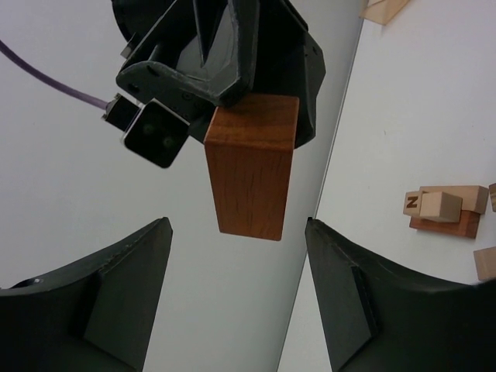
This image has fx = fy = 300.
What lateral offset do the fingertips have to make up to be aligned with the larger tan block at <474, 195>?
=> right 25.6 centimetres
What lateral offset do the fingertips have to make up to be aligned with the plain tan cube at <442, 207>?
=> right 22.4 centimetres
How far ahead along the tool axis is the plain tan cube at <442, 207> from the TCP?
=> approx. 11.7 centimetres
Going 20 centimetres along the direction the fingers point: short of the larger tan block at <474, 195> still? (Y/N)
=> N
